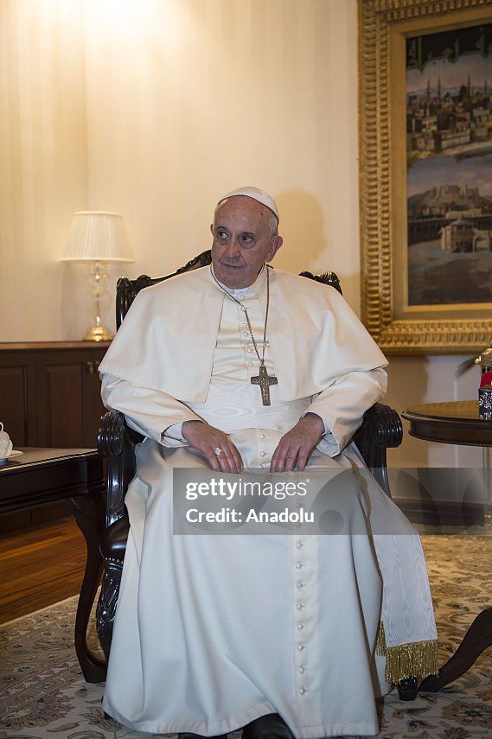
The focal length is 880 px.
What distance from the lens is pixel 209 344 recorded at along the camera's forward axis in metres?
3.16

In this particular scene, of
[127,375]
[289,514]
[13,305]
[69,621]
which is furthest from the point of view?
[13,305]

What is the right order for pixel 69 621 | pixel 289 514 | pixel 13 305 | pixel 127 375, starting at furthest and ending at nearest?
1. pixel 13 305
2. pixel 69 621
3. pixel 127 375
4. pixel 289 514

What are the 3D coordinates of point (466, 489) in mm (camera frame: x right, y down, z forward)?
(1360, 741, 5466)

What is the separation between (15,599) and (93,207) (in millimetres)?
3442

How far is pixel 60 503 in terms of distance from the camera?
18.7ft

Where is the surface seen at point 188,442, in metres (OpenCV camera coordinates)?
(-0.19, 0.23, 2.83)

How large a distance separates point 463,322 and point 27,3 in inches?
144

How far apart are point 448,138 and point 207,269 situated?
264 centimetres

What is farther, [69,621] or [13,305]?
[13,305]

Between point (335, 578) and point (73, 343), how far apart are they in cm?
359

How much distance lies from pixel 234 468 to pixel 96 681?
36.2 inches

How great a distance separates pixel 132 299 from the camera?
3552mm

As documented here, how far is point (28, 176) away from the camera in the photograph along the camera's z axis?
19.7 feet

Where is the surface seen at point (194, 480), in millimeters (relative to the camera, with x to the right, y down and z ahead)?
(-157, 334, 2661)

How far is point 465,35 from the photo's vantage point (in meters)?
5.33

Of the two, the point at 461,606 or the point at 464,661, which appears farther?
the point at 461,606

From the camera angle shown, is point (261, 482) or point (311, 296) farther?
point (311, 296)

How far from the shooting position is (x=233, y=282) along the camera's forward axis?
3237 mm

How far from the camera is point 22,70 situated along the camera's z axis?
19.6 feet

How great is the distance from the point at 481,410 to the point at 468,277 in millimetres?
2708

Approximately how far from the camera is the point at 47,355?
17.7 feet

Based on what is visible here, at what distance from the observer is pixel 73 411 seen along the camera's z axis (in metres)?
5.61
